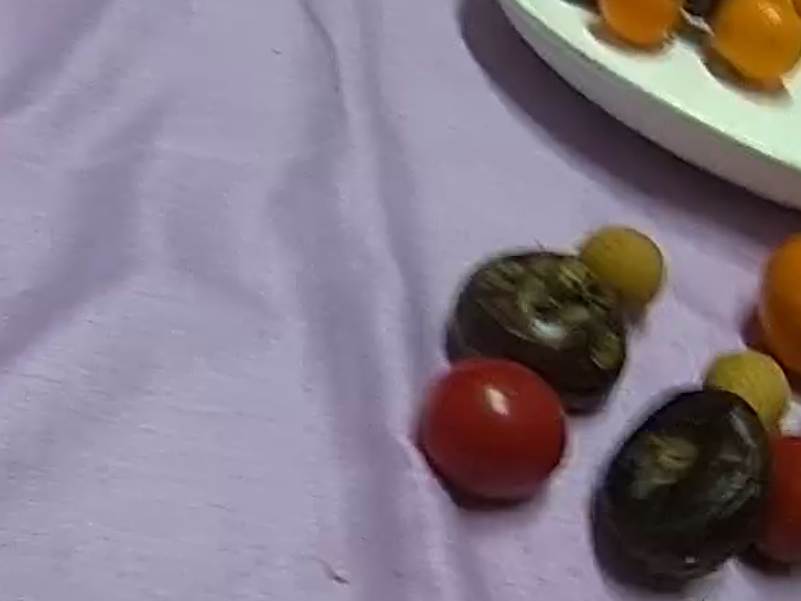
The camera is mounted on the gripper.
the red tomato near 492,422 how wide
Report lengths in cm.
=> 3.1
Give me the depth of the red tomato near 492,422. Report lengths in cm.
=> 16.9
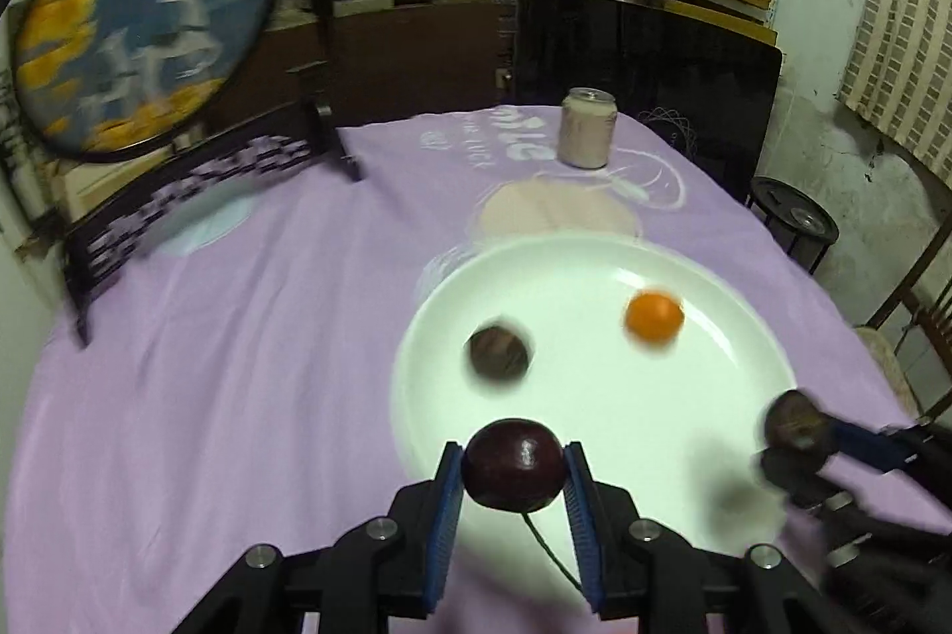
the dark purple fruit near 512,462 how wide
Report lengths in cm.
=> 2.9
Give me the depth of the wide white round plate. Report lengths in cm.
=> 24.0
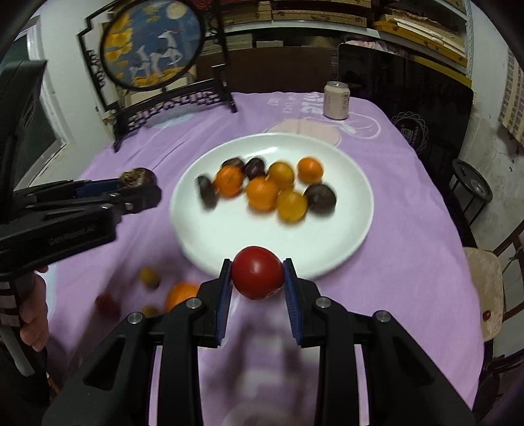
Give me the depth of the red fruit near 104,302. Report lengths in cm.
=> 16.6
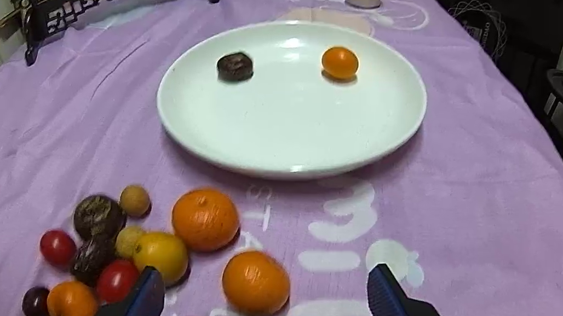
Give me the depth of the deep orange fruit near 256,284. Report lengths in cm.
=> 17.8
